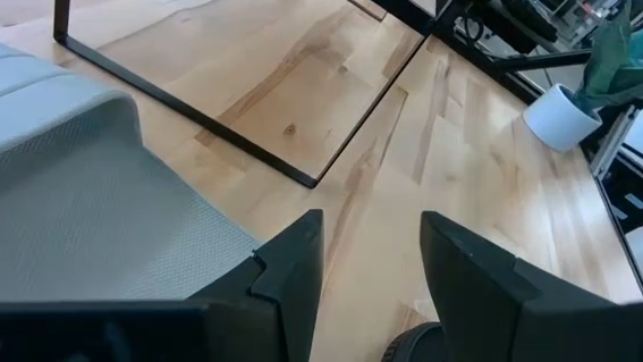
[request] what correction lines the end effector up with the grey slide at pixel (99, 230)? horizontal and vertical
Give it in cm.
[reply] left by 11.8 centimetres / down by 3.0 centimetres
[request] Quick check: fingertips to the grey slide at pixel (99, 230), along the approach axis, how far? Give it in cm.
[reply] ~4.6 centimetres
